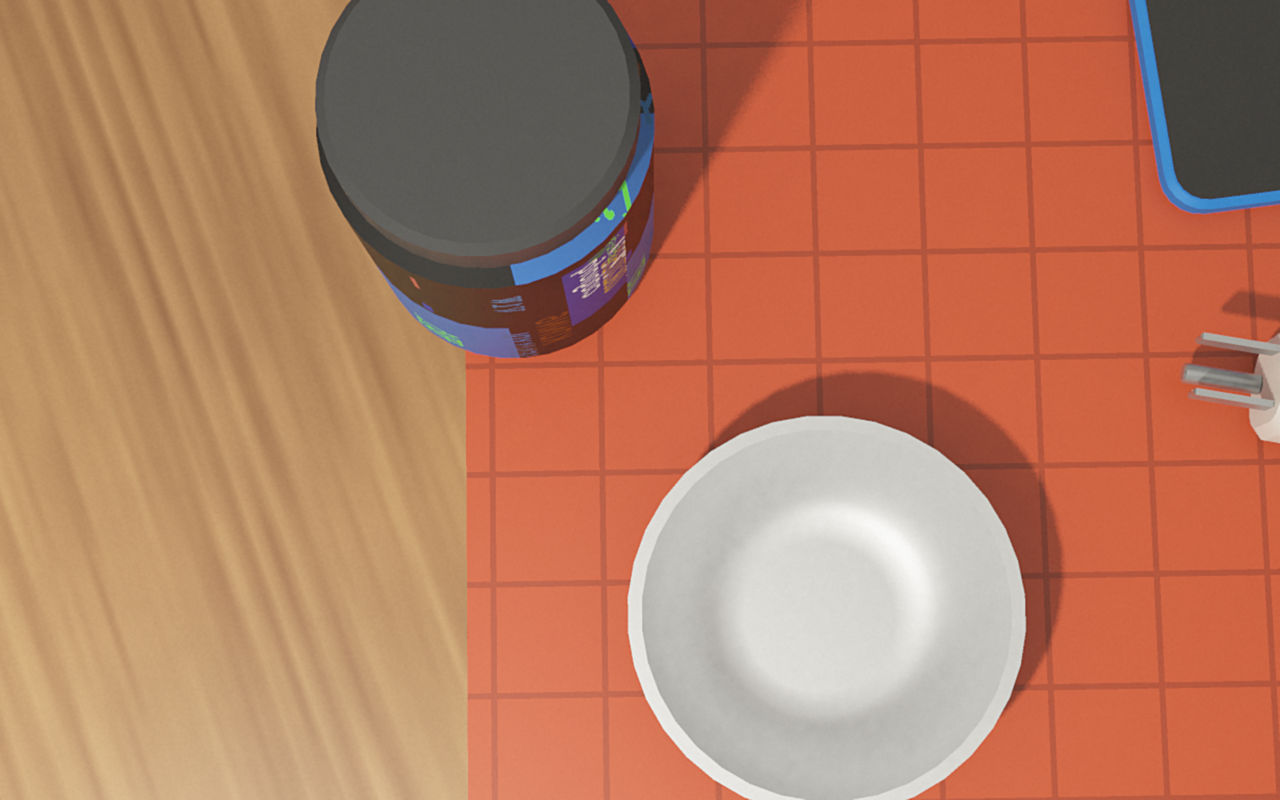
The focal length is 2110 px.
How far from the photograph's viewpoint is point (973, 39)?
0.507 meters

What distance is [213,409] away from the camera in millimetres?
496

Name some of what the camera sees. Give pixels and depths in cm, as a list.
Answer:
- jar (492, 163): 38.6 cm

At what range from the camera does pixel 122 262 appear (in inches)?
19.72

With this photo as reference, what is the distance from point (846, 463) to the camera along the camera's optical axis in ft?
1.572

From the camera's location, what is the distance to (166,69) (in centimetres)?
50.7

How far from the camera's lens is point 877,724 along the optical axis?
1.571ft

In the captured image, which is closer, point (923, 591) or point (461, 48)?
point (461, 48)

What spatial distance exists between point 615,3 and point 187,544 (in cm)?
16.4

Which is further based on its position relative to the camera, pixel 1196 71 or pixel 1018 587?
pixel 1196 71

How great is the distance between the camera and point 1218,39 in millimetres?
498

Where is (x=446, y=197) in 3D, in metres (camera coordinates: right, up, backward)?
(-0.035, 0.037, -0.386)

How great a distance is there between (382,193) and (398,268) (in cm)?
2.6

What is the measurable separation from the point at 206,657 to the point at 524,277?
14.3 cm

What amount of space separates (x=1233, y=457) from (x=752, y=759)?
134 millimetres

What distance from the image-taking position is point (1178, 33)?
498 millimetres

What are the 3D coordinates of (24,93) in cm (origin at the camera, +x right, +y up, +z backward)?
(-14.7, 7.3, -50.6)
